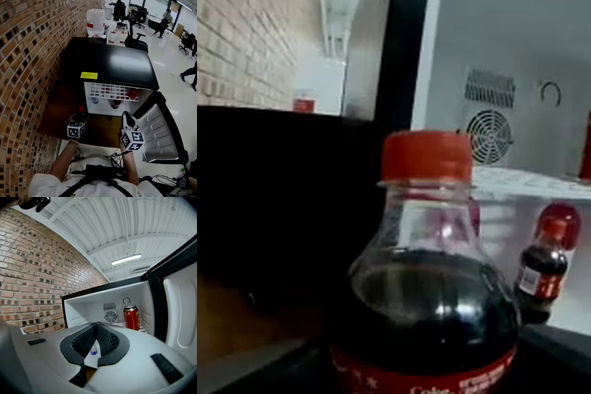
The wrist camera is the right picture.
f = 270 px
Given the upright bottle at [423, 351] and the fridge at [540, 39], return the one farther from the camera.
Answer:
fridge
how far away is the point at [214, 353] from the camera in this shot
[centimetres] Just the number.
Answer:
29.6
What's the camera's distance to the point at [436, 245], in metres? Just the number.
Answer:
0.082
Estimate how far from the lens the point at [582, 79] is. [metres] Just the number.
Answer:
0.382
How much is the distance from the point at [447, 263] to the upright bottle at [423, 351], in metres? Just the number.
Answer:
0.026
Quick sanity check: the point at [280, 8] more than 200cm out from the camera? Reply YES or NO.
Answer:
NO.
